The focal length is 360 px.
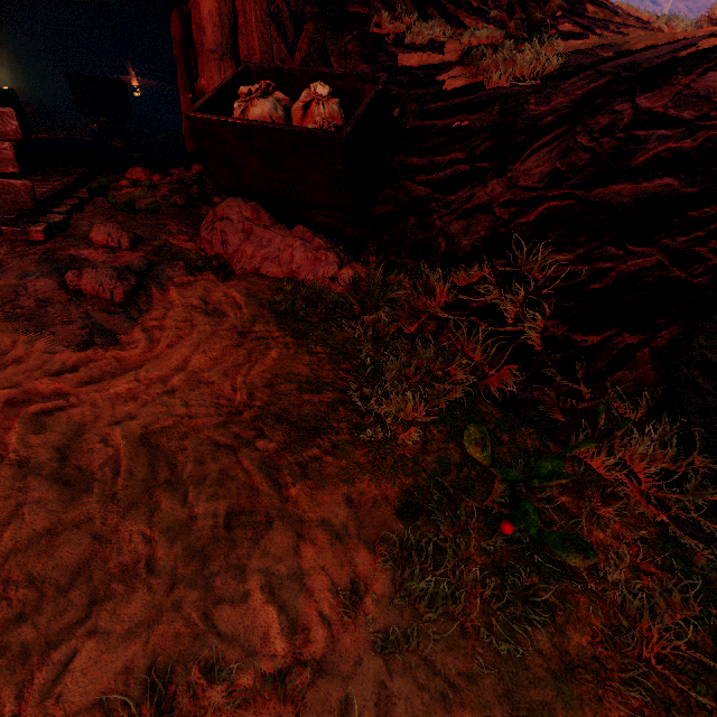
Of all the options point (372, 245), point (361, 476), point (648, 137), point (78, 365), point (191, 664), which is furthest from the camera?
point (372, 245)

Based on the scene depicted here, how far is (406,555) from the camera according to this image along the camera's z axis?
1425 millimetres

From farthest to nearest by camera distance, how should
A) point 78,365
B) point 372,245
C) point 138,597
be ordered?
point 372,245
point 78,365
point 138,597

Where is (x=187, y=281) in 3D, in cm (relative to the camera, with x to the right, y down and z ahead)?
(-141, -64, 297)

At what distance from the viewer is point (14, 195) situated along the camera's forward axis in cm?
268

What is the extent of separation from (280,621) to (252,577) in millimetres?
192

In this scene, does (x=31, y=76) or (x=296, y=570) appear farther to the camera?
(x=31, y=76)

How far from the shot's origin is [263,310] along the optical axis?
2.70 meters

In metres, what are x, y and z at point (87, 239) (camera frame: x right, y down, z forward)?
(-2.46, -1.09, 3.26)

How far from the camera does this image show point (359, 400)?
2098 millimetres

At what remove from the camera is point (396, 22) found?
499cm

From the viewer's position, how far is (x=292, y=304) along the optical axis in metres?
2.67

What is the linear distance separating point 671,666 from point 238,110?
4.22 meters

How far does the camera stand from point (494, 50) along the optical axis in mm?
4156

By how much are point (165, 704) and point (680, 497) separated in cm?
200

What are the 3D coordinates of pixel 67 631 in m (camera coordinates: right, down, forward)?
(-0.93, 0.88, 1.15)

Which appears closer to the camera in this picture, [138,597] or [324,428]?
[138,597]

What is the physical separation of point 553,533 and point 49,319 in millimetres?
3170

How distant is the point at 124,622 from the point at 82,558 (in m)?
0.34

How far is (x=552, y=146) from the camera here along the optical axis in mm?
2785

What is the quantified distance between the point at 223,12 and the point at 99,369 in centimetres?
470

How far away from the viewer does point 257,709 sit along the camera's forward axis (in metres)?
1.05

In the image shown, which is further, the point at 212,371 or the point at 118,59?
the point at 118,59
